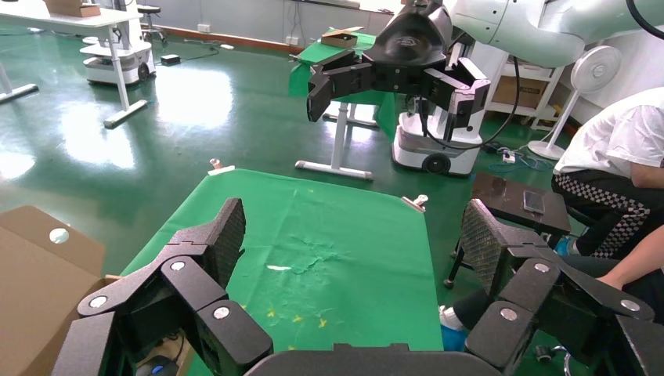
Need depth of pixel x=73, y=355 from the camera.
2.9 in
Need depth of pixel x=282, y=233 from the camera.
29.7 in
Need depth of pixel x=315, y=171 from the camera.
92.3 in
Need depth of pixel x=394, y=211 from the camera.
33.8 in
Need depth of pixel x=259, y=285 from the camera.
24.8 in
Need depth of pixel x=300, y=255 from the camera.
27.6 in
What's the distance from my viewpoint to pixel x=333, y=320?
22.9 in
